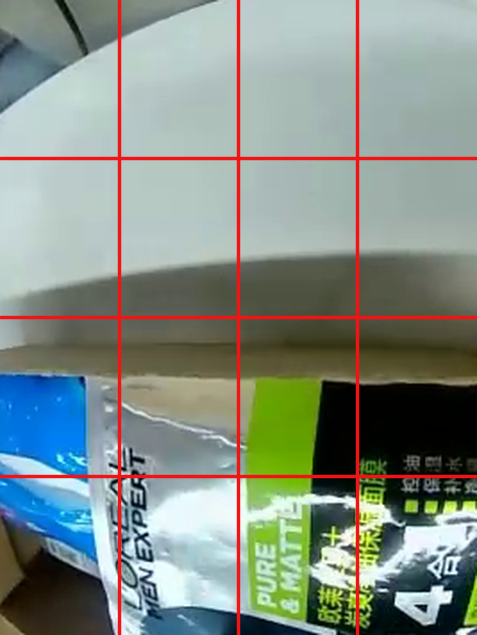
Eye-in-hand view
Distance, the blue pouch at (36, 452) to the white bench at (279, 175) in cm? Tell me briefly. About 15.3 cm.
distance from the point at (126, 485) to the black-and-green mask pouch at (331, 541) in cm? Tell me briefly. I'd say 6.6 cm.
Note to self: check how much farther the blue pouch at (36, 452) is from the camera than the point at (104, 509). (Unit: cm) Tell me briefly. 2.2 cm behind.
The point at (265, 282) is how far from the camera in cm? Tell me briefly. Roughly 15.6 cm.
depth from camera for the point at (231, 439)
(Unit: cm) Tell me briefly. It's about 9.7 cm away.
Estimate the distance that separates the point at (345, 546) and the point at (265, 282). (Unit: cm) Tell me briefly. It comes to 10.6 cm.
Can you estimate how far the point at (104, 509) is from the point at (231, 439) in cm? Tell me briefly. Just about 5.9 cm.
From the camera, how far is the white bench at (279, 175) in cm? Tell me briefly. Approximately 15.1 cm.
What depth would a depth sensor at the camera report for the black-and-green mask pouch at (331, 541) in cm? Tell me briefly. Somewhere near 8.2 cm.
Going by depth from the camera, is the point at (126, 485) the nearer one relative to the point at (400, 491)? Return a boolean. False
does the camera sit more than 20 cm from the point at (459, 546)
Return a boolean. False
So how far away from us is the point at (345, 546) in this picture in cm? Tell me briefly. It's 8.0 cm away.
